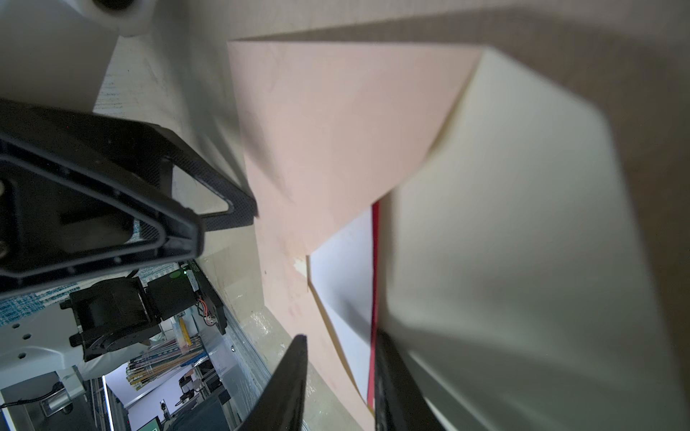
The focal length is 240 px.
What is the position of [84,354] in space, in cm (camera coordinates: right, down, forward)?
(-31.2, 16.2, 29.5)

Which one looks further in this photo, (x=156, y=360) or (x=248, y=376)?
(x=156, y=360)

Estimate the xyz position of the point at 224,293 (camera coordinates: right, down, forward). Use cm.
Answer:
(-14.5, 9.5, 30.2)

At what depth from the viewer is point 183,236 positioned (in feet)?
0.308

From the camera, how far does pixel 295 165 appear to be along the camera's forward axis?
86 mm

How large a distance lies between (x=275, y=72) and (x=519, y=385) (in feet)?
0.346

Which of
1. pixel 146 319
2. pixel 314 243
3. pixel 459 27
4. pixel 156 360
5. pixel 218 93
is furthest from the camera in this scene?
pixel 156 360

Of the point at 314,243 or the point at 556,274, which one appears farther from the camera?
the point at 314,243

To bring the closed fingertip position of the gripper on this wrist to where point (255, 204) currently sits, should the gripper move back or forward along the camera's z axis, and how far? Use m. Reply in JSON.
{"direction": "forward", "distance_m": 0.041}

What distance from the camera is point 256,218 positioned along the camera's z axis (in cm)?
14.5

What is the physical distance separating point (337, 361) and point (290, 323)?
46mm

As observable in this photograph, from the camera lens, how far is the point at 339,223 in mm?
81

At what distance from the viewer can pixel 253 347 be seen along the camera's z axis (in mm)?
286

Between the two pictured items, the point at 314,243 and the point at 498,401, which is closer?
the point at 498,401

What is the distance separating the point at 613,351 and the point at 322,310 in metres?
0.094

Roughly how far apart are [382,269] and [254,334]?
22.2cm

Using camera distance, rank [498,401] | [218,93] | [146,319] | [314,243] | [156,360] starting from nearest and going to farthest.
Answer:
1. [498,401]
2. [314,243]
3. [218,93]
4. [146,319]
5. [156,360]

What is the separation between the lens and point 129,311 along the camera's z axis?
0.336 metres

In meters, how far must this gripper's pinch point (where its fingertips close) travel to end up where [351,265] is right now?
0.034

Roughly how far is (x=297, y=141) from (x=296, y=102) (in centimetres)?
1.1

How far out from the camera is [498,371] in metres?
0.062

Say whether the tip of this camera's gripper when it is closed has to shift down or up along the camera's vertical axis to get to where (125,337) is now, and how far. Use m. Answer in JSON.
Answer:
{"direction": "down", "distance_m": 0.105}

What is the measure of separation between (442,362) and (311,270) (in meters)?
0.060

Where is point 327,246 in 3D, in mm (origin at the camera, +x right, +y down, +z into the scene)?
(-5, 12, 92)

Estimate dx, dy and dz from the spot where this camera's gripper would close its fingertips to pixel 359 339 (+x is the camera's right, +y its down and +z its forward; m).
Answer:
(0.009, -0.002, 0.005)

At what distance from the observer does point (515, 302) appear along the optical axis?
0.054 metres

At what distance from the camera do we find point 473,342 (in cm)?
6.5
